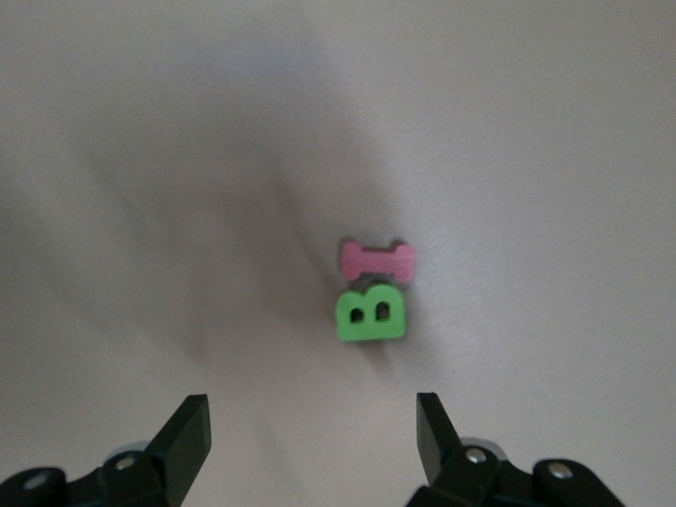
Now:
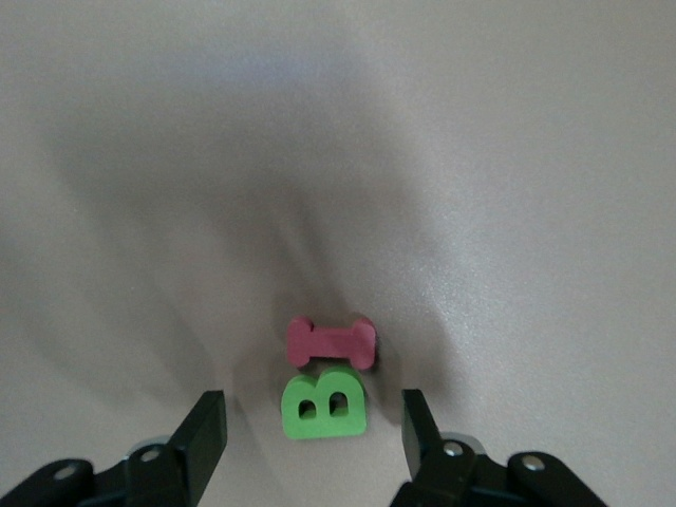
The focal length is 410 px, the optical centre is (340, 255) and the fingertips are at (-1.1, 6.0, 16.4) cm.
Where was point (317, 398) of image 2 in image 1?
[366, 306]
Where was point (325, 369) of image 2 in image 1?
[373, 282]
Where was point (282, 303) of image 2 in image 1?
[336, 229]
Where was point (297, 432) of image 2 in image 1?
[348, 335]
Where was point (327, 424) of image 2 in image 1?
[373, 328]
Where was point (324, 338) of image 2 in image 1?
[372, 258]
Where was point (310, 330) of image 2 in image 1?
[359, 251]
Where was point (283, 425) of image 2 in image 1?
[337, 328]
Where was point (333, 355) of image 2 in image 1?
[379, 271]
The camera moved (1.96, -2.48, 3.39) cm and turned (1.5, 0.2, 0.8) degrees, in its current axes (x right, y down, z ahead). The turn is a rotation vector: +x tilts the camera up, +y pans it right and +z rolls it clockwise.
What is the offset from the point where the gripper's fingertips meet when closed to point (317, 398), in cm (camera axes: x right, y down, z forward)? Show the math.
In image 1: (366, 306)
Lens distortion: small
With the camera's turn undone = (366, 306) rotated by (-1.5, -0.2, -0.8) degrees = (365, 317)
Shift in y = 317 - 398 = -81 px
Pixels from centre = 317 - 255 = 62 px
Depth = (focal length * move down - pixels from centre * move ahead) / shift = (410 * (-2.48) - 62 * 3.39) / (-81) = (-1016.8 - 210.18) / (-81) = -1226.98 / (-81) = 15.1 cm
Right of the camera = (x - centre x) * depth / focal length = (317 - 340) * 15.1 / 410 = -0.8 cm
Down from the camera = (y - centre y) * depth / focal length = (398 - 255) * 15.1 / 410 = 5.3 cm
Offset = (right, down, depth) - fingertips = (-0.8, 5.3, 15.1) - (-1.1, 6.0, 16.4) = (0.3, -0.7, -1.3) cm
Between the fingers? yes
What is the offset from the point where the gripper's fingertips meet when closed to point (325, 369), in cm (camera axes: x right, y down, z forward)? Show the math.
In image 1: (373, 282)
Lens distortion: small
With the camera's turn undone = (373, 282) rotated by (-1.5, -0.2, -0.8) degrees = (372, 292)
Shift in y = 292 - 369 = -77 px
Pixels from centre = 292 - 255 = 37 px
Depth = (focal length * move down - pixels from centre * move ahead) / shift = (410 * (-2.48) - 37 * 3.39) / (-77) = (-1016.8 - 125.43) / (-77) = -1142.23 / (-77) = 14.8 cm
Right of the camera = (x - centre x) * depth / focal length = (325 - 340) * 14.8 / 410 = -0.5 cm
Down from the camera = (y - centre y) * depth / focal length = (369 - 255) * 14.8 / 410 = 4.1 cm
Offset = (right, down, depth) - fingertips = (-0.5, 4.1, 14.8) - (-1.1, 6.0, 16.4) = (0.6, -1.9, -1.6) cm
Between the fingers? no
